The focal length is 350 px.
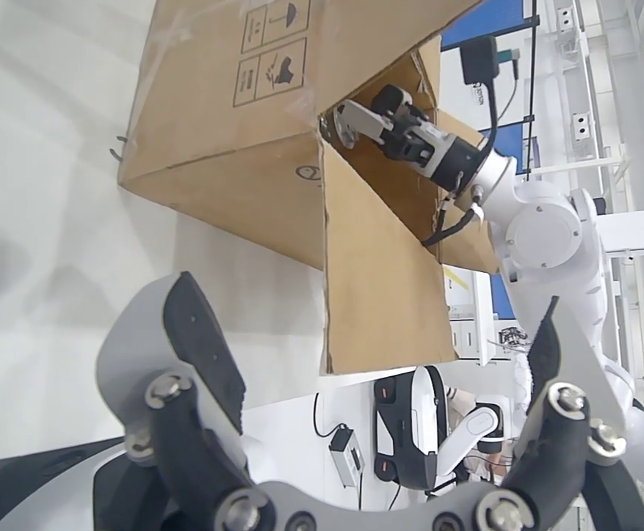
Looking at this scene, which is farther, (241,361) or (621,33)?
(621,33)

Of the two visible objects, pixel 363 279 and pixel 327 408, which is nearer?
pixel 363 279

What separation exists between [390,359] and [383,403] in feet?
6.30

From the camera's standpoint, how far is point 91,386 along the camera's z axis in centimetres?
23.7

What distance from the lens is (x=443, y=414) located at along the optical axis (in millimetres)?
2040

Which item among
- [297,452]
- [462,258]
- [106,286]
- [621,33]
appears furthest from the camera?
[621,33]

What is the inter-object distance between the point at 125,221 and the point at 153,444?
0.764 ft

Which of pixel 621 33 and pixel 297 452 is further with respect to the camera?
pixel 621 33

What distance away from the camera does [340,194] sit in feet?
0.62

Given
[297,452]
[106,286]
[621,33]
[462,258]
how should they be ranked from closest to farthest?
[106,286]
[462,258]
[297,452]
[621,33]

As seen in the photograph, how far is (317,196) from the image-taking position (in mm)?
248

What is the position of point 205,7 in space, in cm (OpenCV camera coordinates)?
(-8.3, -18.4, 26.4)

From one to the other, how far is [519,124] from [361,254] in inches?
171.20

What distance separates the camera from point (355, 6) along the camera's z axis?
0.572 feet

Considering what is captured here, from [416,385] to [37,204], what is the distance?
6.416 feet

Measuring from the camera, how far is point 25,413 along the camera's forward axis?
20.7cm

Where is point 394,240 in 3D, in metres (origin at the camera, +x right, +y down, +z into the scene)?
(0.055, -0.019, 0.261)

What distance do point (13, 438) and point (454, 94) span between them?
403.8cm

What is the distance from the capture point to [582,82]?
4.91 metres

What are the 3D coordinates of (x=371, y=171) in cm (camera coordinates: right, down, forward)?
(7.3, -13.7, 51.2)

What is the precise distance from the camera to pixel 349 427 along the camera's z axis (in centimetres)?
177.4

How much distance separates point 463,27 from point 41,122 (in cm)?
337.4

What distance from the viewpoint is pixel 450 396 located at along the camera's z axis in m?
2.35
